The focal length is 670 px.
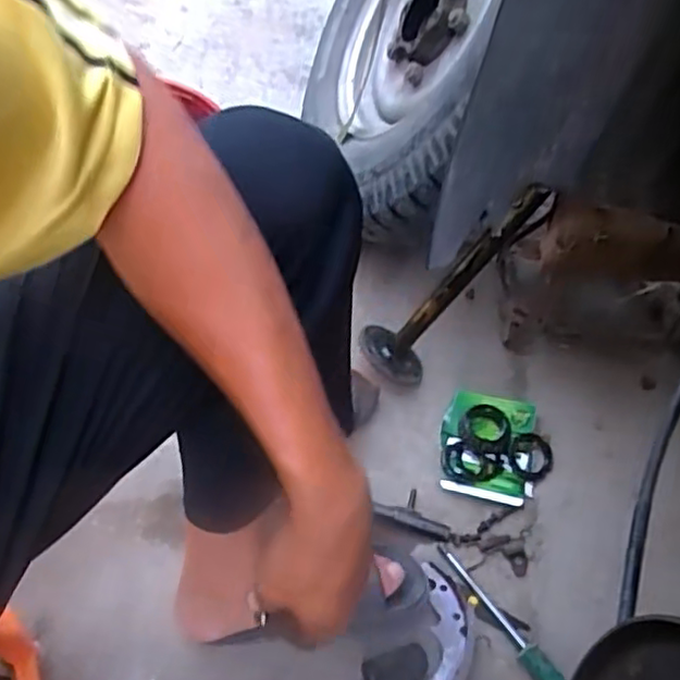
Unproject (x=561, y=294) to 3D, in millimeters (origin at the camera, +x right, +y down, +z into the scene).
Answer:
(326, -59, 1029)

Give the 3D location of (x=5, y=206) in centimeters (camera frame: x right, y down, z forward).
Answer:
(-14.2, -5.4, 29.9)

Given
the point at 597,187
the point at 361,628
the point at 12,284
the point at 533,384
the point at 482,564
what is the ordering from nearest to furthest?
the point at 597,187 < the point at 12,284 < the point at 361,628 < the point at 482,564 < the point at 533,384

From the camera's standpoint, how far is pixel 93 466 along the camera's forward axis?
482mm

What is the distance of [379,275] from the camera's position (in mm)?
1061

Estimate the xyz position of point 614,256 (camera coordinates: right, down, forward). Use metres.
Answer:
(0.312, -0.089, 0.804)

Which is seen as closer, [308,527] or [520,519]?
[308,527]

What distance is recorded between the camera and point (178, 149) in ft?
1.113

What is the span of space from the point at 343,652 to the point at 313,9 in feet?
4.288

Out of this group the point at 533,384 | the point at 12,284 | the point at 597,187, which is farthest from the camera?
the point at 533,384

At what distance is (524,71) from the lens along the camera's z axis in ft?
1.006

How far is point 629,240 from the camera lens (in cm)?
79.1

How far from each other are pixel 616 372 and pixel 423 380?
275 mm

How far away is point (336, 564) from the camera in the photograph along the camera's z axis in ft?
1.267

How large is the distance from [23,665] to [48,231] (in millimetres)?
473

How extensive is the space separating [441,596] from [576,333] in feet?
1.541

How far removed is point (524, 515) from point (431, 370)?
0.803 ft

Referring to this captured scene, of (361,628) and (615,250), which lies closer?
(361,628)

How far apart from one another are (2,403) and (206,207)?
24.5cm

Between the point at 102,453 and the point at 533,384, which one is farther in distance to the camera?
the point at 533,384

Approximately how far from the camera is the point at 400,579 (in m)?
0.713

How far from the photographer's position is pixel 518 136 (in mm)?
329

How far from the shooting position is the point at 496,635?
2.396ft
